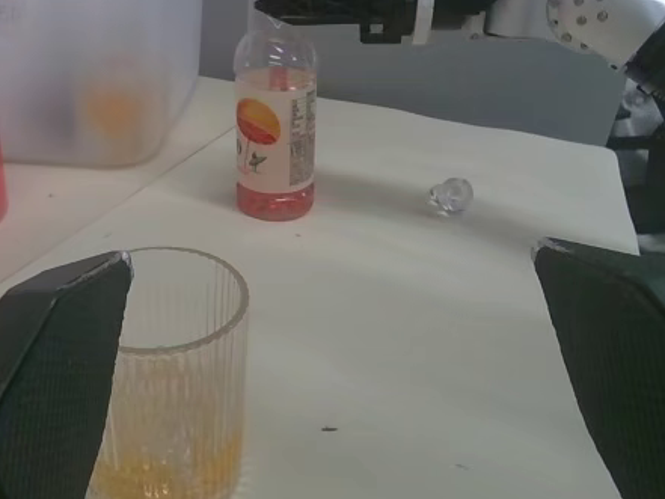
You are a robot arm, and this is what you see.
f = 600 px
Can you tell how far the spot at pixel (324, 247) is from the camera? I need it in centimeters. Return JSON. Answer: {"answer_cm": 43.9}
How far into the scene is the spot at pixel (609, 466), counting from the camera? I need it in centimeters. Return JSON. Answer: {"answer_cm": 8.5}
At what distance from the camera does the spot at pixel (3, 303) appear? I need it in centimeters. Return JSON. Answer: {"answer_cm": 7.1}
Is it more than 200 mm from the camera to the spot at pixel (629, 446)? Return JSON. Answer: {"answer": false}
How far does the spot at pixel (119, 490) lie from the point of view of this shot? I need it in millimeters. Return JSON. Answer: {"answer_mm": 223}
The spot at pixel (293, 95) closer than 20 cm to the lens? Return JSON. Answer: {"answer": false}
